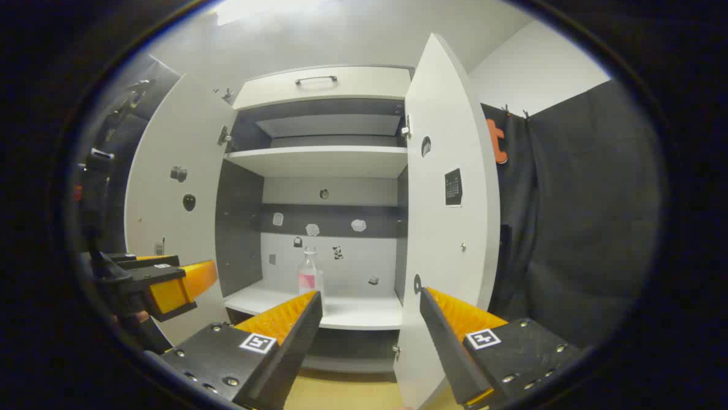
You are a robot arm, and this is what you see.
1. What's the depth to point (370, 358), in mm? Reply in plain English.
The distance from the camera to point (370, 358) is 493 mm.
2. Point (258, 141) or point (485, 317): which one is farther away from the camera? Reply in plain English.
Between point (258, 141) and point (485, 317), the object deeper in the scene is point (258, 141).
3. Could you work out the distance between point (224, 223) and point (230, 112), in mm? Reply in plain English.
As the crow flies, point (224, 223) to point (230, 112) is 335 mm.
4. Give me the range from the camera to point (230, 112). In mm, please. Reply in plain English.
The distance from the camera to point (230, 112) is 369 mm.
